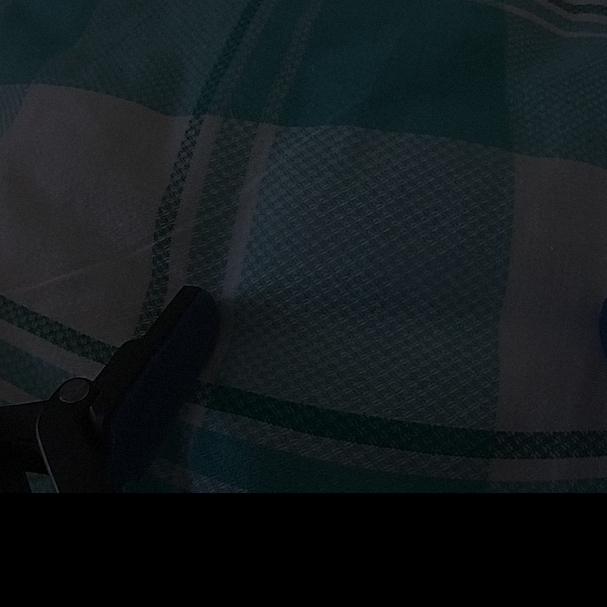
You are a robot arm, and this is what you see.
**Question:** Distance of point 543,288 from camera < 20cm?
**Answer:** Yes.

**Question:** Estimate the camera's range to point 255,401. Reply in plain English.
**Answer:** 9.0cm.

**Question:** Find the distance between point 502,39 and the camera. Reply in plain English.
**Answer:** Roughly 13.1cm.

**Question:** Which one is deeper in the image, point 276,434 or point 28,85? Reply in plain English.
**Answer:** Point 28,85 is further away.

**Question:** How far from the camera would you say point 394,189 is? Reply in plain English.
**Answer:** It's 10.6cm away.

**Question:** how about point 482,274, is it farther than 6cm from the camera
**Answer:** Yes.

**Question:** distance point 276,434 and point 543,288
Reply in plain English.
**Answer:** Straight line: 6.5cm.

